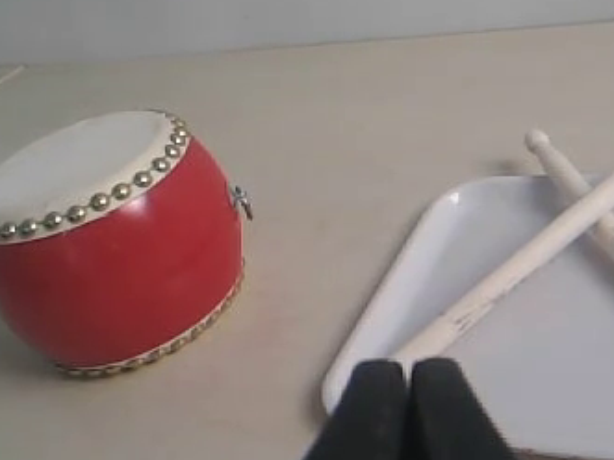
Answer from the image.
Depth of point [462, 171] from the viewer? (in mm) Point [462, 171] sits about 568 millimetres away.
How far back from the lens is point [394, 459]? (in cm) About 9.3 centimetres.
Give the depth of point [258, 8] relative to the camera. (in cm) 84.1 centimetres.
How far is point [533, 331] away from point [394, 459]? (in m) Approximately 0.346 metres.
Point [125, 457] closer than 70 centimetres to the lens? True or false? True
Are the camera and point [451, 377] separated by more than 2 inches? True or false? True
